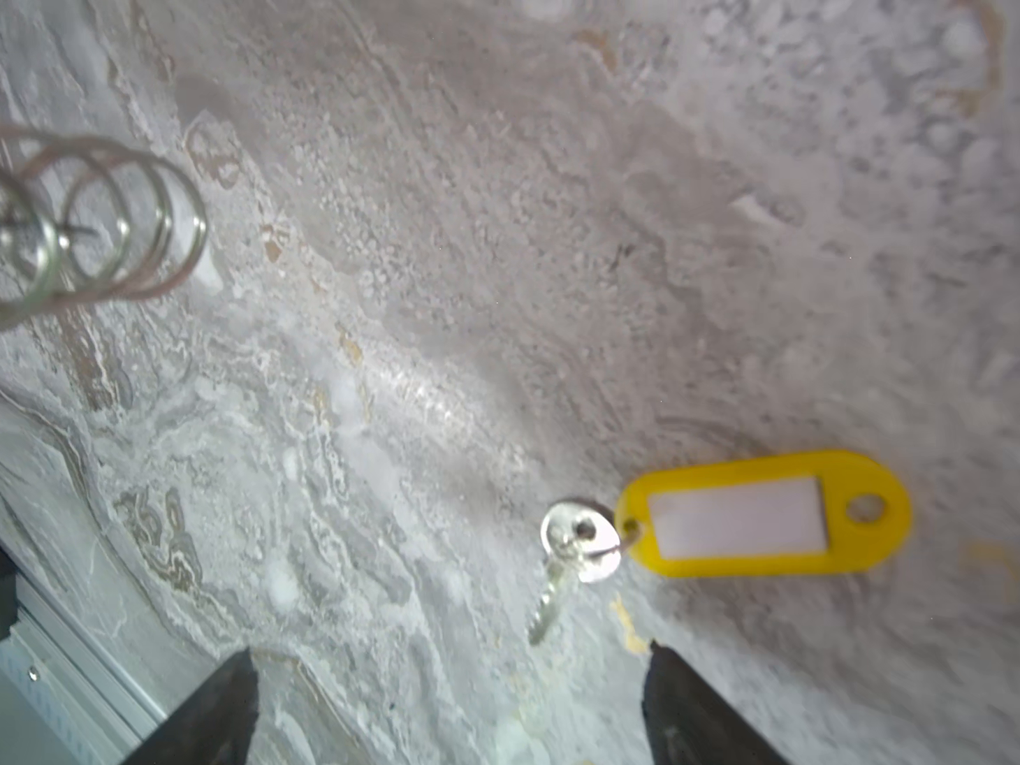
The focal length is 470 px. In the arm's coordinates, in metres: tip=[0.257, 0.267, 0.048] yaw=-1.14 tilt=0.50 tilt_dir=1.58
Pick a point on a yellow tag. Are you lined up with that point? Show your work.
Yellow tag: pixel (795, 513)
Spot straight below the gripper: (500, 578)
Error right in the picture ~ 0.059 m
Error up in the picture ~ 0.032 m
Picture right, in the arm's axes = (cos(yaw), sin(yaw)) = (cos(-1.14), sin(-1.14)) = (0.418, -0.909)
Picture up, in the arm's axes = (-sin(yaw), cos(yaw)) = (0.909, 0.418)
Move = error right * picture right + error up * picture up = 0.059 * (0.418, -0.909) + 0.032 * (0.909, 0.418) = (0.054, -0.040) m
Target = tip + move = (0.257, 0.267) + (0.054, -0.040) = (0.311, 0.227) m
Length of the move = sqrt(0.054**2 + (-0.040)**2) = 0.067 m
Lined up (within 0.02 m)? 0.067 >= 0.02, so no
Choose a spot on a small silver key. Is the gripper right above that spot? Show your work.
Small silver key: pixel (580, 539)
Spot straight below the gripper: (500, 578)
Error right in the picture ~ 0.021 m
Error up in the picture ~ 0.016 m
Picture right, in the arm's axes = (cos(yaw), sin(yaw)) = (cos(-1.14), sin(-1.14)) = (0.418, -0.909)
Picture up, in the arm's axes = (-sin(yaw), cos(yaw)) = (0.909, 0.418)
Move = error right * picture right + error up * picture up = 0.021 * (0.418, -0.909) + 0.016 * (0.909, 0.418) = (0.023, -0.012) m
Target = tip + move = (0.257, 0.267) + (0.023, -0.012) = (0.280, 0.255) m
Length of the move = sqrt(0.023**2 + (-0.012)**2) = 0.026 m
Lined up (within 0.02 m)? 0.026 >= 0.02, so no
